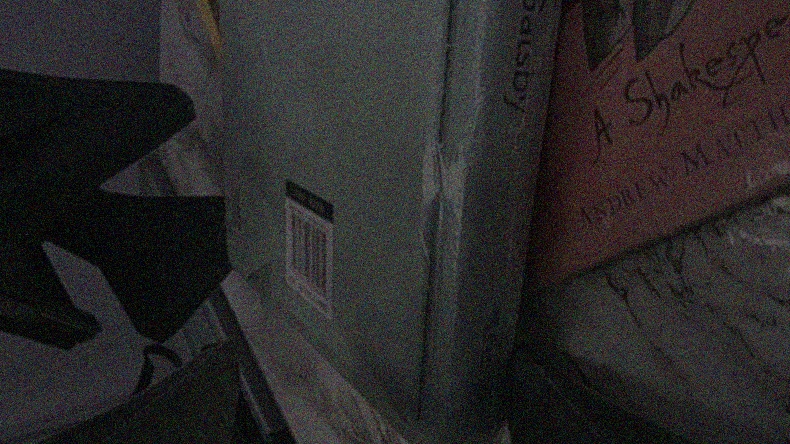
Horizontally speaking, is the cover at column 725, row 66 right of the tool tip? yes
